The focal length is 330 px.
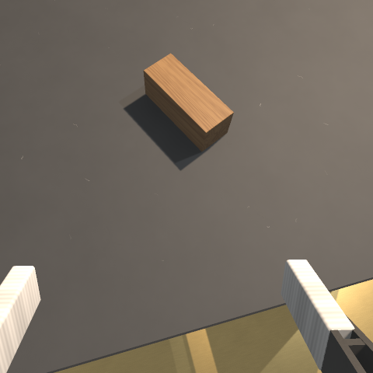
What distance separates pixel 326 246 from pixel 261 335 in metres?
0.834

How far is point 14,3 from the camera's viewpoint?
1.628 ft

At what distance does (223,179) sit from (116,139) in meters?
0.143

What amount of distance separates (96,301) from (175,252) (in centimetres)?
9.8

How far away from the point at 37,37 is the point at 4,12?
2.88 inches

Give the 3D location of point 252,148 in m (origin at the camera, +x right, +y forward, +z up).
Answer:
(0.083, 0.423, 0.048)

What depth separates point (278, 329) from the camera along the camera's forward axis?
1107 mm

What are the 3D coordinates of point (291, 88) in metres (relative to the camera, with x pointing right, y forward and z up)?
(0.143, 0.461, 0.134)

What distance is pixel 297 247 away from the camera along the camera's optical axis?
37.7 cm

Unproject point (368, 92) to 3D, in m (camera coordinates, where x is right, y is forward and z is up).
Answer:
(0.246, 0.465, 0.127)

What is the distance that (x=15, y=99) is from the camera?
43.1 centimetres

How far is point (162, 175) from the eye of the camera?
401mm

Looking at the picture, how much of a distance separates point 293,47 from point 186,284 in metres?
0.367

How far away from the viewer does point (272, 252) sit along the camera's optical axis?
373mm

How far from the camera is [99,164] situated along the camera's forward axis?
15.84 inches

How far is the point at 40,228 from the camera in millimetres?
368

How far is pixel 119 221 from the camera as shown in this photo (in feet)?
1.235
